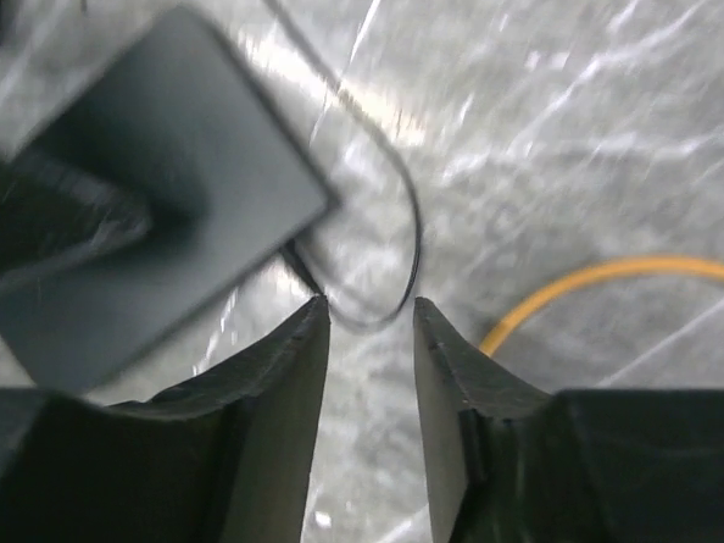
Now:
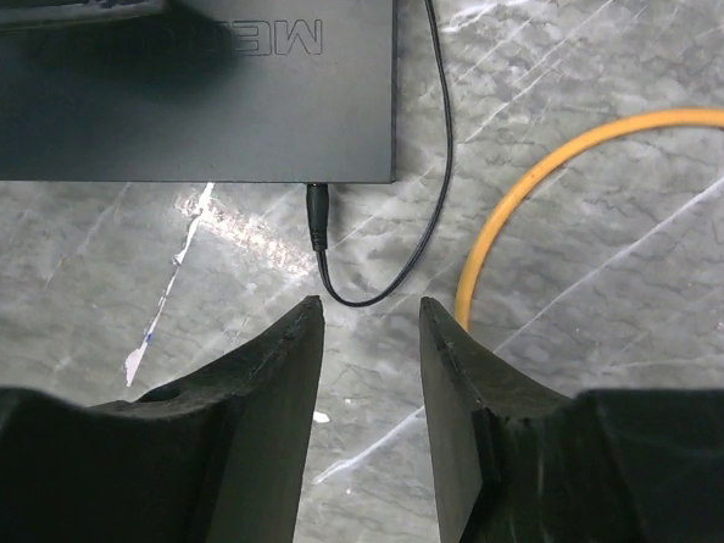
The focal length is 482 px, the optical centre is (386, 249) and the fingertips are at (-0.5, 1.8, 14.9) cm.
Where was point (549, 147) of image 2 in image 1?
[535, 284]
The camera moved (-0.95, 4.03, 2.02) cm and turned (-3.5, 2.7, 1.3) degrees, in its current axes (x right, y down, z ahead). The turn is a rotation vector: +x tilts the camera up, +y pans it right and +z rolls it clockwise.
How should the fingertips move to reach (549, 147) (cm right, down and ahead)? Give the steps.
Match in image 1: (535, 284)
Lens distortion: small
Corrected for the turn = (535, 284) rotated by (3.5, -2.7, -1.3) degrees = (511, 251)
Shift in y = 251 − 147 = 104 px
Pixels from centre = 251 − 249 = 2 px
Depth = (focal length × move down − pixels from centre × move ahead) / shift = (482 × 4.03 − 2 × 2.02) / 104 = (1942.46 − 4.04) / 104 = 1938.42 / 104 = 18.6 cm
Right of the camera = (x − centre x) × depth / focal length = (549 − 386) × 18.6 / 482 = 6.3 cm
Down from the camera = (y − centre y) × depth / focal length = (147 − 249) × 18.6 / 482 = -3.9 cm
From the fingertips = (right, down, depth) − fingertips = (6.3, -3.9, 18.6) − (-0.5, 1.8, 14.9) = (6.8, -5.7, 3.7) cm
Between the fingers? no
